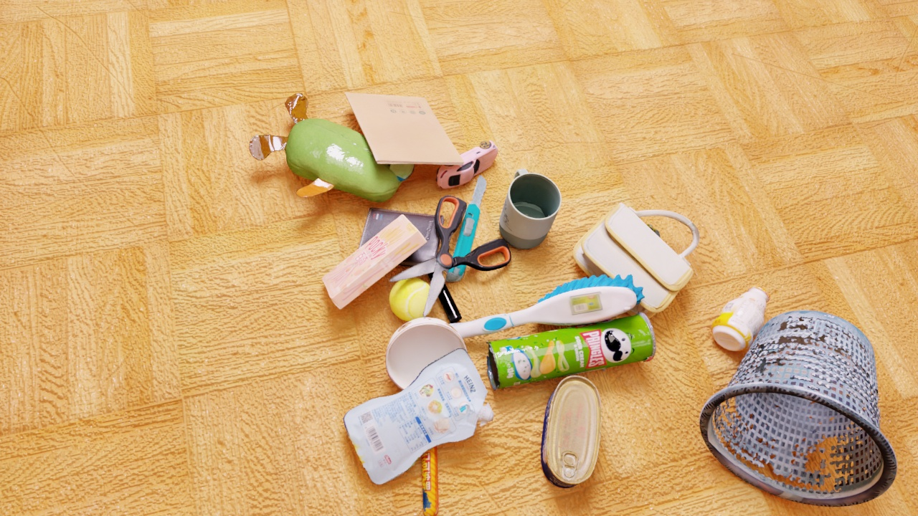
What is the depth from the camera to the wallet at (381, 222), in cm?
102.4
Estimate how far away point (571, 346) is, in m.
0.907
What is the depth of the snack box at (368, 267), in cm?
95.8
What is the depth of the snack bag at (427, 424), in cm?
87.7
